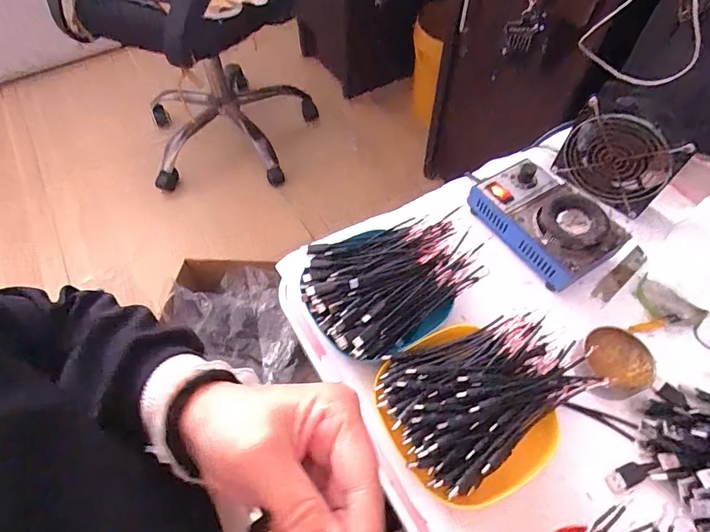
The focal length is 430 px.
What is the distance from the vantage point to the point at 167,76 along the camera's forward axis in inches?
48.02

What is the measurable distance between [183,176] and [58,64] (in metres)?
0.55

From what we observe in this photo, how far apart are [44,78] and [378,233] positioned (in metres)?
1.51

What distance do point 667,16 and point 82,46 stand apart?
4.865 feet

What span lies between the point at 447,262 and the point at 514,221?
0.321ft

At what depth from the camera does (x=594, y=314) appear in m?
0.46

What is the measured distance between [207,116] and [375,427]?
44.27 inches

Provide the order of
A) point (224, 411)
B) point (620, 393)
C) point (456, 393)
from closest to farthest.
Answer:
point (224, 411) → point (456, 393) → point (620, 393)

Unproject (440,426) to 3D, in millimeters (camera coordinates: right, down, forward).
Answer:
(68, 128, 344)

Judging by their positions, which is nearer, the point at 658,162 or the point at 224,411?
the point at 224,411

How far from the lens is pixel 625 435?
1.270 feet

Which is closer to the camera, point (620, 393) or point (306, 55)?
point (620, 393)

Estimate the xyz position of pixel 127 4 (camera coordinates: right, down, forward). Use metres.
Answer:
(-0.476, -0.547, 0.875)

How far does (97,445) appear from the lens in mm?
246

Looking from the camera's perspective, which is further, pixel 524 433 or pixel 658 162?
pixel 658 162

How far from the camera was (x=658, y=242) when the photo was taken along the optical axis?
0.50 m

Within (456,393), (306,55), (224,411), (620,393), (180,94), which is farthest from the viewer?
(306,55)

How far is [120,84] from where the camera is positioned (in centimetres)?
134.0

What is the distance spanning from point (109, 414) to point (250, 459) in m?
0.12

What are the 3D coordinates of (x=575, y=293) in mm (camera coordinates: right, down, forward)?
(238, 30, 467)

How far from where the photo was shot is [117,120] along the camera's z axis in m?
1.44

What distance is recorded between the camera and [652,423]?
37.9 cm

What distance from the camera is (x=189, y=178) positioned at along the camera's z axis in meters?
1.35
